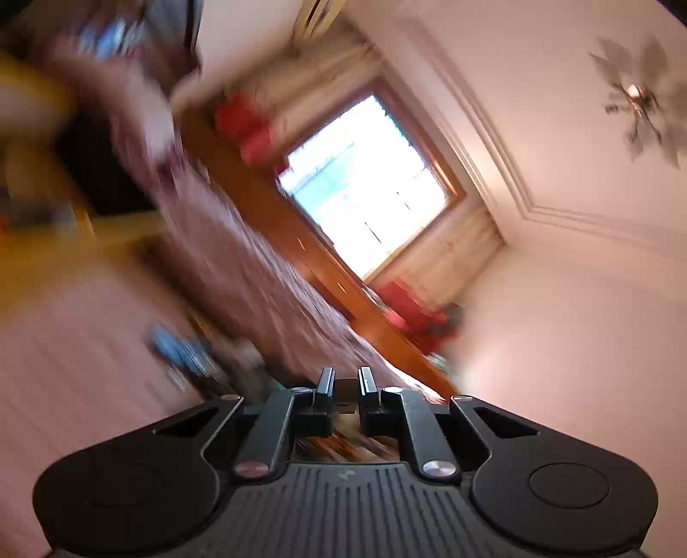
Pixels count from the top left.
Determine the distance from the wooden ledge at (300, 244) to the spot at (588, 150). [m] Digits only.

2.50

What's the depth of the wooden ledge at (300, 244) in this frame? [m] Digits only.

2.56

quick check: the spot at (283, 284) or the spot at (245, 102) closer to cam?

spot at (283, 284)

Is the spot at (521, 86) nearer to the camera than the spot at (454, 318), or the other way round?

spot at (521, 86)

